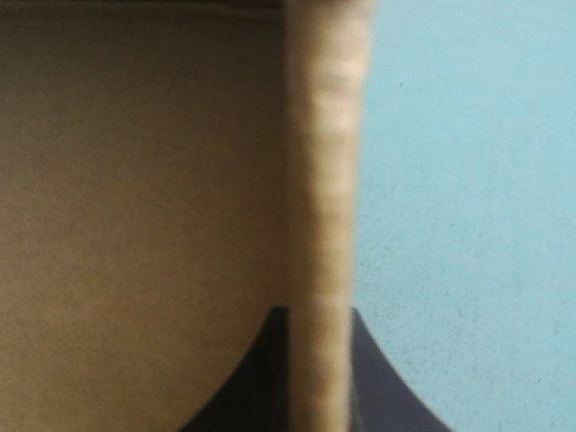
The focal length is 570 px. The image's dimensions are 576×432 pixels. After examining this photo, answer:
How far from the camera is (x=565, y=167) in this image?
0.454 metres

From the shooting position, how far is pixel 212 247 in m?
0.153

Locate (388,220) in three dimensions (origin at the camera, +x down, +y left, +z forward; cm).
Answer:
(0.4, -7.8, 43.6)

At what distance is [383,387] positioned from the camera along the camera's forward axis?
0.288 ft

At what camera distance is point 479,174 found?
450 millimetres

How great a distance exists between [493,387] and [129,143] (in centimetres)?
34.7

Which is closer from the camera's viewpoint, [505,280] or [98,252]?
[98,252]

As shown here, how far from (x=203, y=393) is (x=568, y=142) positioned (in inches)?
16.03

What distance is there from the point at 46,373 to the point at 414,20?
0.427 meters

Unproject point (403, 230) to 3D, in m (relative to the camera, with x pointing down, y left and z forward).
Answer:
(0.011, -0.089, 0.434)

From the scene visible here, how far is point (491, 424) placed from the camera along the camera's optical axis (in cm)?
39.7

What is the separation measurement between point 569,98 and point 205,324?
1.404 feet

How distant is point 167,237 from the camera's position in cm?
15.3

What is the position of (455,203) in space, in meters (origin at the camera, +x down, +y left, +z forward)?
(-0.010, -0.131, 0.442)

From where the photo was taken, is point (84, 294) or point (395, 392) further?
point (84, 294)

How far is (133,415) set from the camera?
0.162 meters

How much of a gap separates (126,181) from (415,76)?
0.370 metres

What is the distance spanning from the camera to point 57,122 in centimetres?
14.8

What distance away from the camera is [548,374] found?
0.409 meters

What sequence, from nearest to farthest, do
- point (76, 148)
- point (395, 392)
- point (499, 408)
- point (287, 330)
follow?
point (395, 392) → point (287, 330) → point (76, 148) → point (499, 408)

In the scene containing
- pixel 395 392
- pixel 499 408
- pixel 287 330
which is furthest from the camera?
pixel 499 408

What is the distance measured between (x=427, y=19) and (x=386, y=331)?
27.0 centimetres
